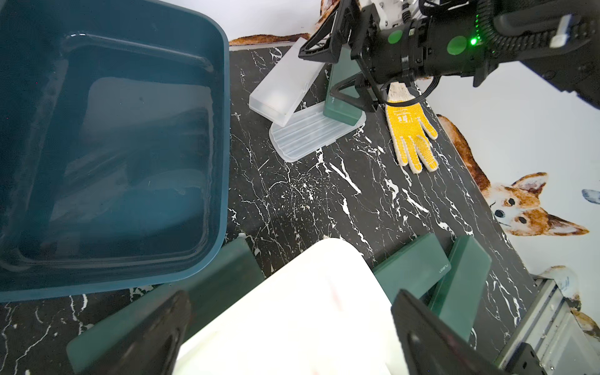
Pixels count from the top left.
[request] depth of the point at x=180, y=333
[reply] about 8.7 cm
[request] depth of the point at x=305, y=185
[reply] about 36.8 cm
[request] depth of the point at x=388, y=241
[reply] about 39.1 cm
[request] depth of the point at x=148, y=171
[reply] about 29.3 cm
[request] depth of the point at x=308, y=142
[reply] about 37.8 cm
